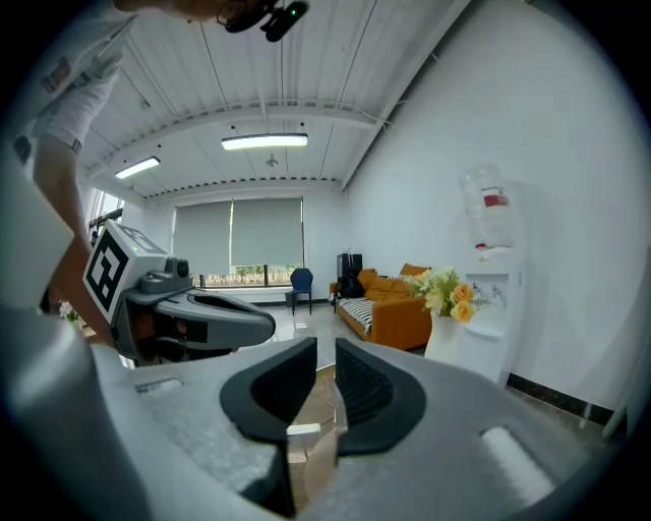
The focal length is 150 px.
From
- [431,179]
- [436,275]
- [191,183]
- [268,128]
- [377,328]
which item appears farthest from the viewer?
[191,183]

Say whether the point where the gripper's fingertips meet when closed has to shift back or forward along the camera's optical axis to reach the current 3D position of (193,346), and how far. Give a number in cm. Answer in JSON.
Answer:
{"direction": "back", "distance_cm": 2.0}

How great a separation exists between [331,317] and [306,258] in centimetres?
150.2

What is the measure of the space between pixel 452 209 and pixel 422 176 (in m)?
0.519

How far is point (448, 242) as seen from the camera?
108.9 cm

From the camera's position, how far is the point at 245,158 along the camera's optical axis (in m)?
2.427

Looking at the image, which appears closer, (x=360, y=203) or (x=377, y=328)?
(x=377, y=328)

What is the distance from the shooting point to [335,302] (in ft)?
7.245

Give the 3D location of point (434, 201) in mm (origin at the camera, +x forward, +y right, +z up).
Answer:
(1194, 1004, 548)

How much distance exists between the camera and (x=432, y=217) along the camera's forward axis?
1.238 m

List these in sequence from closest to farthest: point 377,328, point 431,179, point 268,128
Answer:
1. point 377,328
2. point 431,179
3. point 268,128

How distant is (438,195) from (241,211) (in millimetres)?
3846

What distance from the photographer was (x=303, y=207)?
3.523 m

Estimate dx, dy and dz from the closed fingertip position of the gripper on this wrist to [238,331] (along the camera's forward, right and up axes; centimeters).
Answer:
(0.3, -6.5, -0.4)

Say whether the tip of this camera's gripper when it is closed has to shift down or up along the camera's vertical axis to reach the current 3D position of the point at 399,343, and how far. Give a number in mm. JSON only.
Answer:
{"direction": "down", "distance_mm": 582}

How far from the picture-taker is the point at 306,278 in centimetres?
290.8

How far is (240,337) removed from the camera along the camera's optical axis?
0.359 feet

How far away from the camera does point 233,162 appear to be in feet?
8.071

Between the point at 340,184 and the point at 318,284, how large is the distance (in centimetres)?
250.0

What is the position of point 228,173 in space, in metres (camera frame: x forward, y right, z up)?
(2.780, -2.157, 1.939)

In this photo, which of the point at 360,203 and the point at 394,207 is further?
the point at 360,203

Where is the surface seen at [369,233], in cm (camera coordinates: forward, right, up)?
(259.4, 76.0, 48.4)

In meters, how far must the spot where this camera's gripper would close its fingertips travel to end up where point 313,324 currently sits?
2.354

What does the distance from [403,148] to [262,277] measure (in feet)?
11.698

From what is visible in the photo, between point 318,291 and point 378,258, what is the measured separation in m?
1.686

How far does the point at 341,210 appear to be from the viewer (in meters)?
3.637
